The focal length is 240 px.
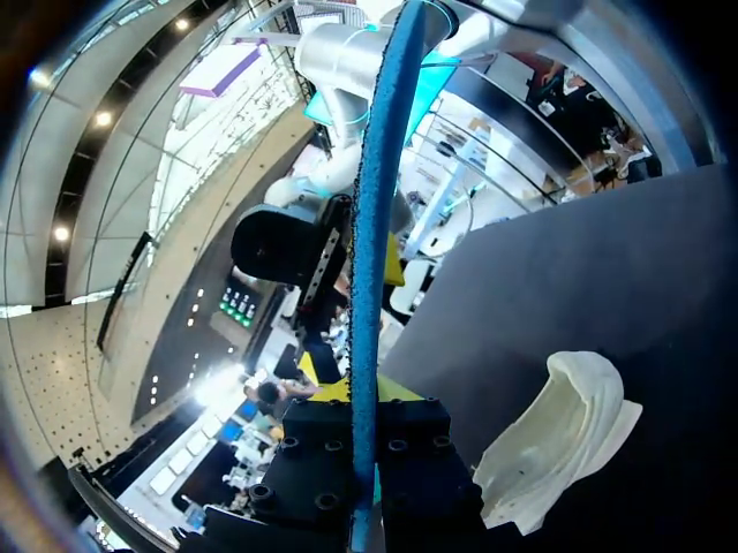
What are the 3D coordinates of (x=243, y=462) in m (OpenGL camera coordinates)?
(-2.629, -3.863, -3.654)

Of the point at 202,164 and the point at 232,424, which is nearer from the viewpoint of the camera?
the point at 202,164

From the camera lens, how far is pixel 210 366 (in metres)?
5.915

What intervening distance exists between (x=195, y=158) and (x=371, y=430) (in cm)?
630.9

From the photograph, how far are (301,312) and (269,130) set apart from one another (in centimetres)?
645.7

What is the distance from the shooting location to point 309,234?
0.213 meters

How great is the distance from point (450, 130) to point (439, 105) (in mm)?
614

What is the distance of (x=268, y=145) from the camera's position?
5062mm

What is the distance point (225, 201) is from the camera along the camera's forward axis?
5.013m

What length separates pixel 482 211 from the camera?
2.978 m

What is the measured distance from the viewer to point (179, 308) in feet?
16.710

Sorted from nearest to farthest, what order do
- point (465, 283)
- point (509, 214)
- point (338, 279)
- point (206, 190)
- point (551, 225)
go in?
point (338, 279) → point (551, 225) → point (465, 283) → point (509, 214) → point (206, 190)

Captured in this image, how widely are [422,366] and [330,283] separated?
1.634ft

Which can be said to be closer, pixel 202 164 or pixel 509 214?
pixel 509 214

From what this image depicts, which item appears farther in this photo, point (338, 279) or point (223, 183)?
point (223, 183)

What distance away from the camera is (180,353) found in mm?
5420

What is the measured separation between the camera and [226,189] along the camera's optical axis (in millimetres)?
4937

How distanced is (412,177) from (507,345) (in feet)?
15.679

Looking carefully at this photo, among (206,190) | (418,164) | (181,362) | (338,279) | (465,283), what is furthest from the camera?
(181,362)

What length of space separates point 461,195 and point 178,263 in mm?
6481

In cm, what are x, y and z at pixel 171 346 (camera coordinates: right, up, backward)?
(-554.3, -181.7, -509.9)

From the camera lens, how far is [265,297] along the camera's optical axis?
20.913ft

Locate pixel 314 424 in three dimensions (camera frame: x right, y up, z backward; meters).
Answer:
(-0.016, -0.044, -0.065)
